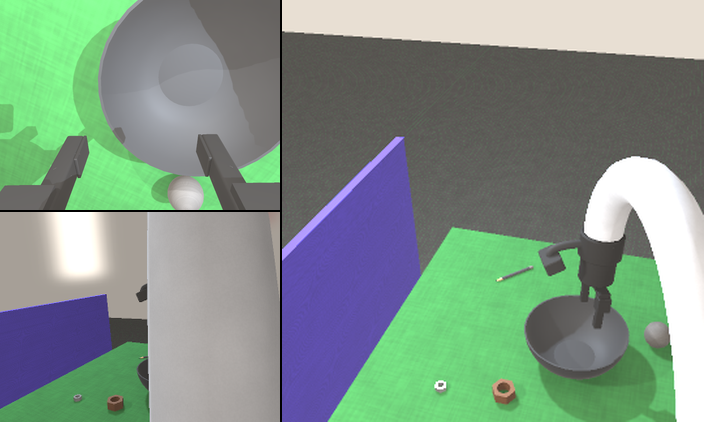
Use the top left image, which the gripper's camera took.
Query: Estimate the distance that separates the spot at pixel 72,95 and the ball at 185,193.
Result: about 20.9 cm
Query: distance the bowl at 193,80 and the spot at pixel 219,15
Result: about 7.9 cm
Query: How far into the scene is the bowl at 193,80, counting from the camera?
Result: about 25.9 cm
